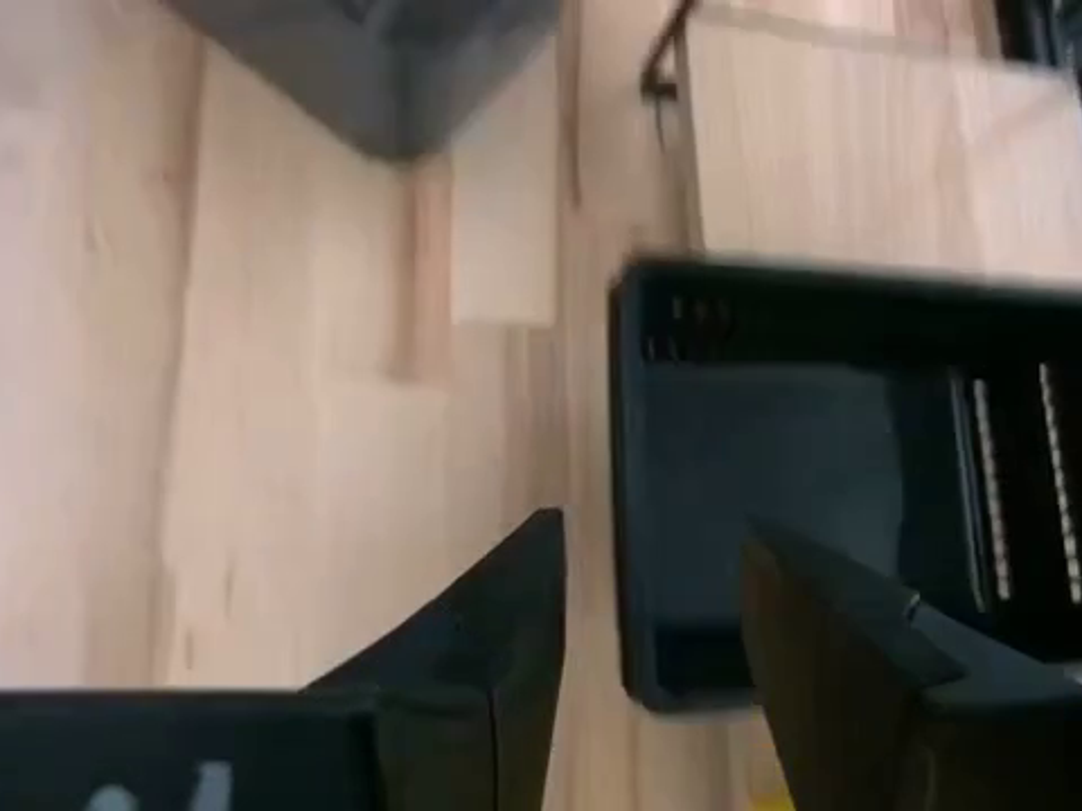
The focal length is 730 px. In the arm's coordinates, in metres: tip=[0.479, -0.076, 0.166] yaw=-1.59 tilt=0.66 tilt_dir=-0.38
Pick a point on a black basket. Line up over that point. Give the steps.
Black basket: at (889, 496)
Spot straight below the gripper: (497, 570)
Gap right in the image ≈ 0.154 m
Gap up in the image ≈ 0.029 m
Image right, in the arm's axes = (cos(yaw), sin(yaw)) = (cos(-1.59), sin(-1.59)) = (-0.019, -1.000)
Image up, in the arm's axes = (-sin(yaw), cos(yaw)) = (1.000, -0.019)
Move = gap right × image right + gap up × image up = 0.154 × (-0.019, -1.000) + 0.029 × (1.000, -0.019) = (0.026, -0.155) m
New position = tip + move = (0.479, -0.076) + (0.026, -0.155) = (0.505, -0.231) m
Length of the move = √(0.026² + (-0.155)²) = 0.157 m
Lined up before the move (within 0.02 m)? 0.157 ≥ 0.02, so no
